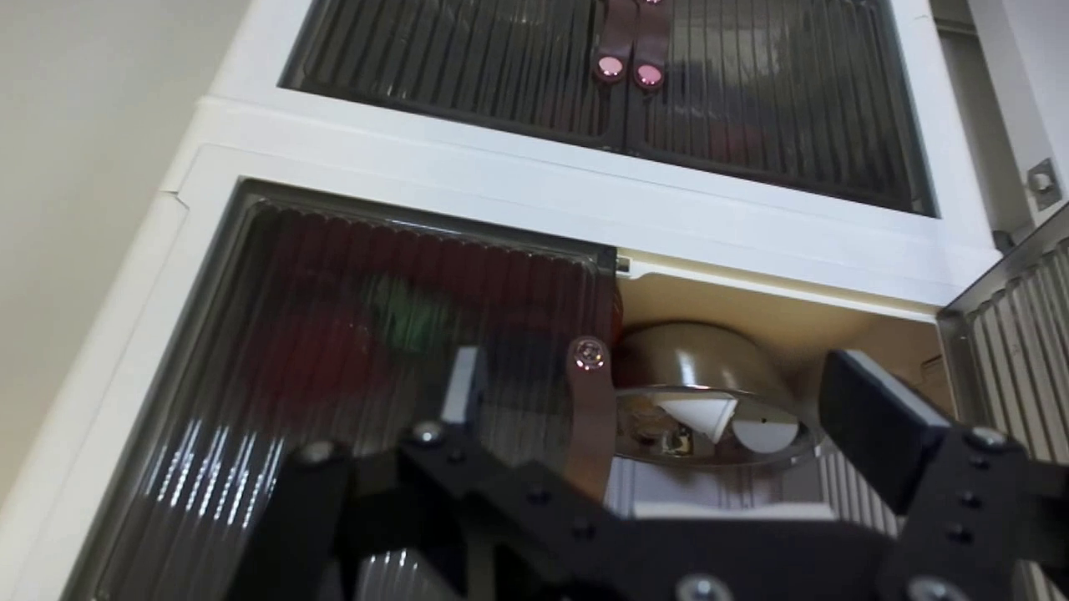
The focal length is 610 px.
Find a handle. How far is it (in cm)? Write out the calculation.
Pixel: (590, 410)
Endpoints: (572, 418), (616, 419)
Apparent size = sqrt((616 - 572)^2 + (419 - 418)^2) = 44 px
Actual size: about 1.9 cm
Distance = focal length * actual size / apparent size = 610 * 1.9 / 44 = 26.3 cm
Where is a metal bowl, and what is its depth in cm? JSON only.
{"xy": [710, 359], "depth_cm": 41.5}
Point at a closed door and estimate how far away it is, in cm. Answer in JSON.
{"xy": [376, 350], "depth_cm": 29.0}
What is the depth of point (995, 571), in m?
0.08
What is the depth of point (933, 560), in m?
0.08
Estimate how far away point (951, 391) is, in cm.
33.3
